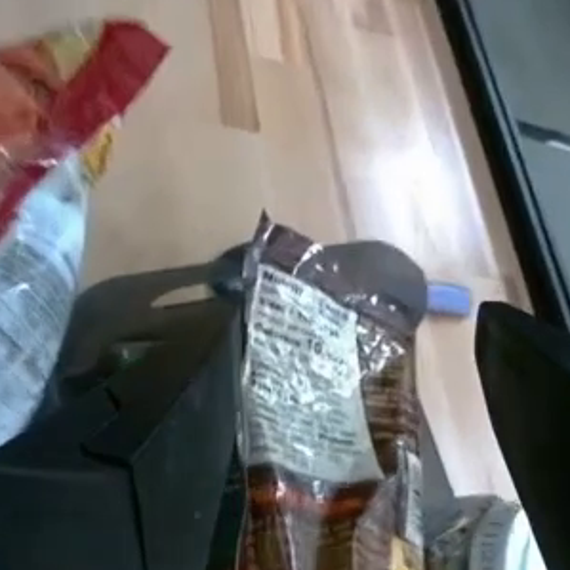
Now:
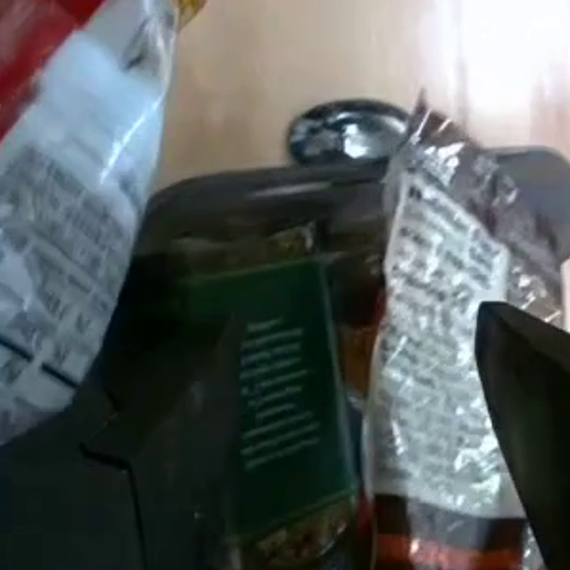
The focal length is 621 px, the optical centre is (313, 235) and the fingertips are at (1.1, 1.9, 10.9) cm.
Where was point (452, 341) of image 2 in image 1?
[309, 371]
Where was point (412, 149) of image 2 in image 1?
[261, 248]
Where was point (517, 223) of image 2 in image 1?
[361, 295]
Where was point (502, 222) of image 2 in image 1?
[346, 293]
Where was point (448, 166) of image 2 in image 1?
[294, 258]
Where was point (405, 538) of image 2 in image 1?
[272, 488]
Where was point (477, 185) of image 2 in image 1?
[321, 270]
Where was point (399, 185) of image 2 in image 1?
[255, 272]
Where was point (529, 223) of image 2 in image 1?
[374, 297]
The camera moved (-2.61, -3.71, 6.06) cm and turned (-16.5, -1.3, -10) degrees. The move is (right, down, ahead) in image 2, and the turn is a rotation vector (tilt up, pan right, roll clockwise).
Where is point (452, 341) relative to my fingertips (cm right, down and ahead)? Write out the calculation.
Match in image 1: (309, 371)
Lens distortion: small
With the camera's turn undone = (309, 371) rotated by (16.5, 1.3, 10) degrees = (315, 189)
Parallax in y = 189 − 341 = -152 px
Pixels from centre = 189 − 235 = -46 px
Depth = (focal length × move down − pixels from centre × move ahead) / parallax = (621 × (-3.71) − (-46) × 6.06) / (-152) = (-2303.91 − (-278.76)) / (-152) = -2025.15 / (-152) = 13.3 cm
Right of the camera = (x − centre x) × depth / focal length = (452 − 313) × 13.3 / 621 = 3.0 cm
Down from the camera = (y − centre y) × depth / focal length = (341 − 235) × 13.3 / 621 = 2.3 cm
Offset = (right, down, depth) − fingertips = (3.0, 2.3, 13.3) − (1.1, 1.9, 10.9) = (1.9, 0.4, 2.4) cm
Is that point where the fingertips would close? no
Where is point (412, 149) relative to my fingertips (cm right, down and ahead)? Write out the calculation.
Match in image 1: (261, 248)
Lens distortion: small
With the camera's turn undone = (261, 248) rotated by (16.5, 1.3, 10) degrees = (288, 58)
Parallax in x = 288 − 412 = -124 px
Pixels from centre = 288 − 313 = -25 px
Depth = (focal length × move right − pixels from centre × move ahead) / parallax = (621 × (-2.61) − (-25) × 6.06) / (-124) = (-1620.81 − (-151.5)) / (-124) = -1469.31 / (-124) = 11.8 cm
Right of the camera = (x − centre x) × depth / focal length = (412 − 313) × 11.8 / 621 = 1.9 cm
Down from the camera = (y − centre y) × depth / focal length = (149 − 235) × 11.8 / 621 = -1.6 cm
Offset = (right, down, depth) − fingertips = (1.9, -1.6, 11.8) − (1.1, 1.9, 10.9) = (0.8, -3.5, 0.9) cm
Is that point where the fingertips would close? no
